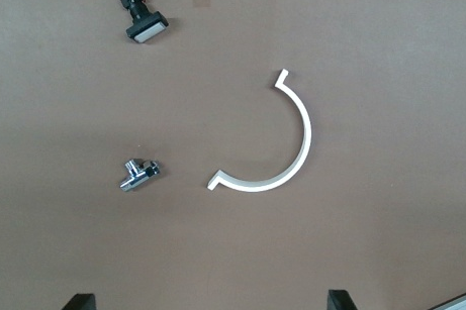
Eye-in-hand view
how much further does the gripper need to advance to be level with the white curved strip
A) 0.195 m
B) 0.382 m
B
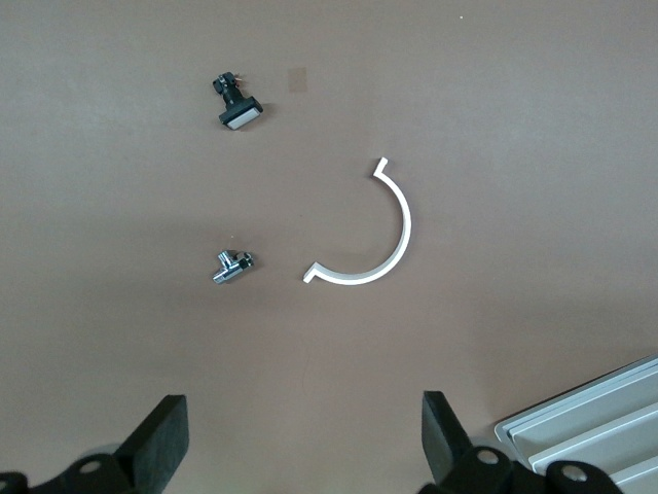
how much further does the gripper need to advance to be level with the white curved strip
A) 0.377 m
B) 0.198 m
A
